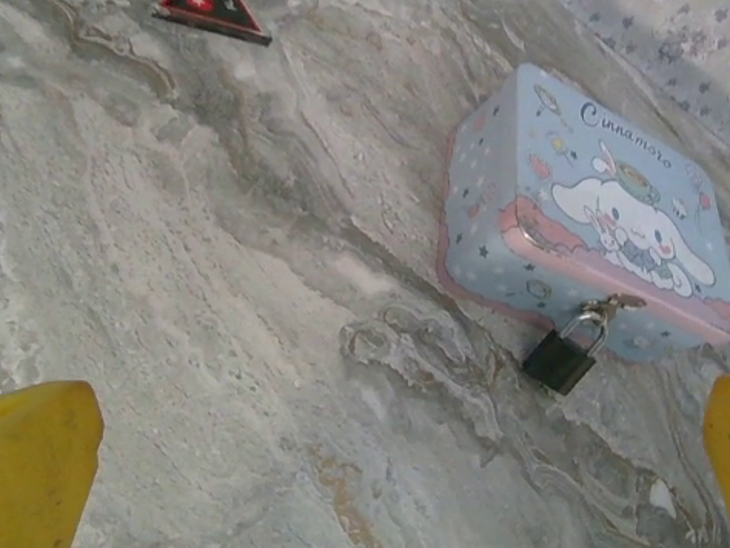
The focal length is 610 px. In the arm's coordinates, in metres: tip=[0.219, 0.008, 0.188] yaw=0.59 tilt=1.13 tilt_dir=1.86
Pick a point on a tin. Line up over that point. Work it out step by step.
Tin: pixel (592, 216)
Where the gripper would land: (145, 514)
Error right in the image ≈ 0.187 m
Error up in the image ≈ 0.148 m
Image right, in the arm's axes = (cos(yaw), sin(yaw)) = (cos(0.59), sin(0.59)) = (0.831, 0.556)
Image up, in the arm's axes = (-sin(yaw), cos(yaw)) = (-0.556, 0.831)
Move = error right × image right + error up × image up = 0.187 × (0.831, 0.556) + 0.148 × (-0.556, 0.831) = (0.073, 0.227) m
Target = tip + move = (0.219, 0.008) + (0.073, 0.227) = (0.292, 0.235) m
Length of the move = √(0.073² + 0.227²) = 0.238 m
Lined up to begin with (within 0.02 m)? 0.238 ≥ 0.02, so no
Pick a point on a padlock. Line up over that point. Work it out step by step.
Padlock: pixel (564, 357)
Where the gripper would land: (145, 514)
Error right in the image ≈ 0.205 m
Error up in the image ≈ 0.088 m
Image right, in the arm's axes = (cos(yaw), sin(yaw)) = (cos(0.59), sin(0.59)) = (0.831, 0.556)
Image up, in the arm's axes = (-sin(yaw), cos(yaw)) = (-0.556, 0.831)
Move = error right × image right + error up × image up = 0.205 × (0.831, 0.556) + 0.088 × (-0.556, 0.831) = (0.121, 0.187) m
Target = tip + move = (0.219, 0.008) + (0.121, 0.187) = (0.340, 0.195) m
Length of the move = √(0.121² + 0.187²) = 0.223 m
Lined up to begin with (within 0.02 m)? 0.223 ≥ 0.02, so no
